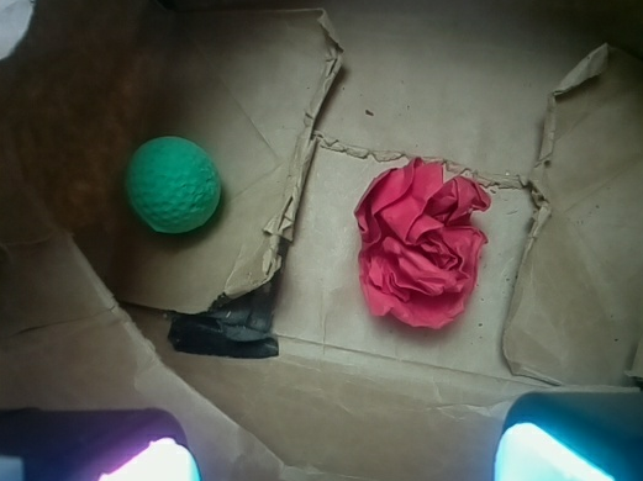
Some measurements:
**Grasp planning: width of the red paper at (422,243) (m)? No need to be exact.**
A grasp on the red paper at (422,243) requires a jaw opening of about 0.05 m.

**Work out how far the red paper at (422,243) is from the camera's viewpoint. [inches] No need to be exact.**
The range from the camera to the red paper at (422,243) is 6 in.

